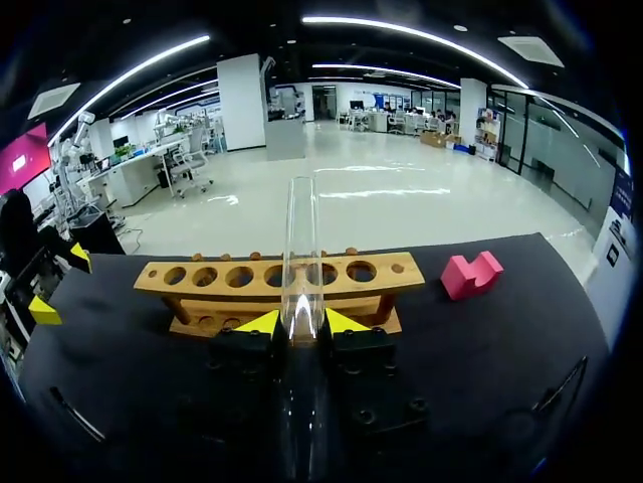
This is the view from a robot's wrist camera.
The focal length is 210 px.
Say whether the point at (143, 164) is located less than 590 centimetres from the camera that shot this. yes
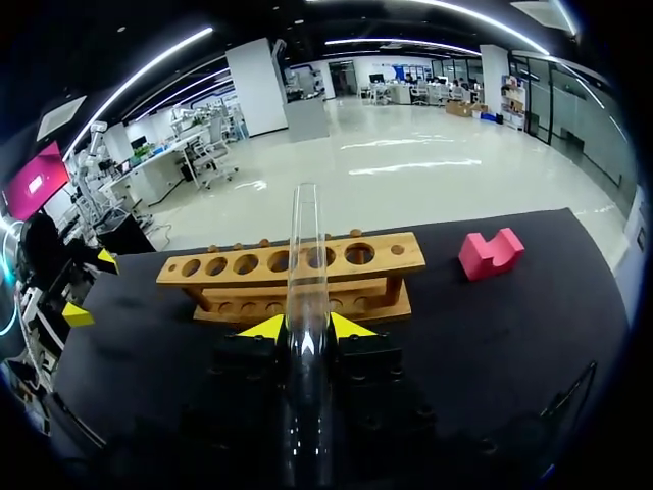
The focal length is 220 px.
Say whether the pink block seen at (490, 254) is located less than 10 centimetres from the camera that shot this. no
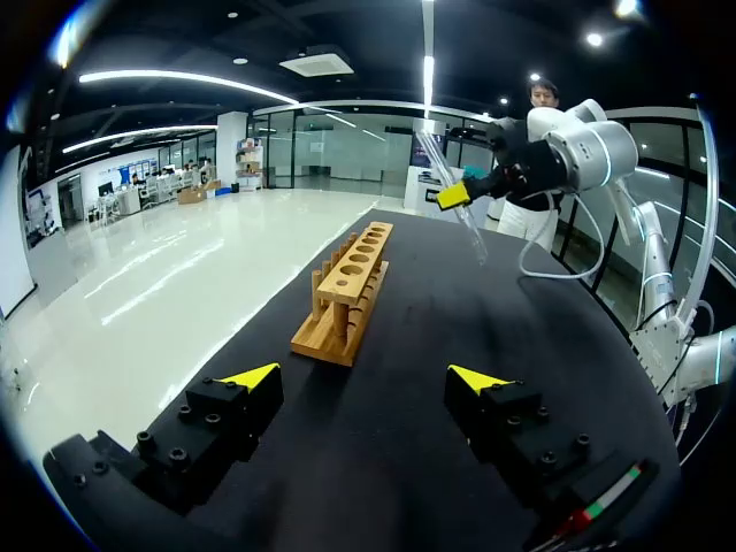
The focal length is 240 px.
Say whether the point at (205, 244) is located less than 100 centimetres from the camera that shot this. no
